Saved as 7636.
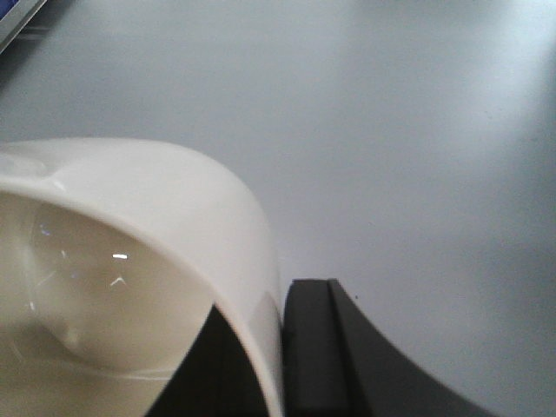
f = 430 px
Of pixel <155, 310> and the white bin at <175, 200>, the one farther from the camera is pixel <155, 310>.
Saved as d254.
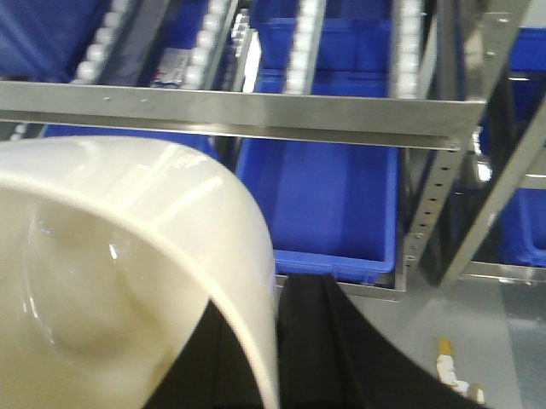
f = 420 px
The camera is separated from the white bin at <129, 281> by 0.18 metres.
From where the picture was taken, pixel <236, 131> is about 0.59 metres away.
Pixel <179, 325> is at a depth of 0.17 metres.
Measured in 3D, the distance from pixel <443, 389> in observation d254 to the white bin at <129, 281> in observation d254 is 0.14 metres.
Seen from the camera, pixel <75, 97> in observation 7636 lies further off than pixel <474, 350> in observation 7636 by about 0.75 metres.
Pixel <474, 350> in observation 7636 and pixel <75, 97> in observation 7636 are 1.70 metres apart.
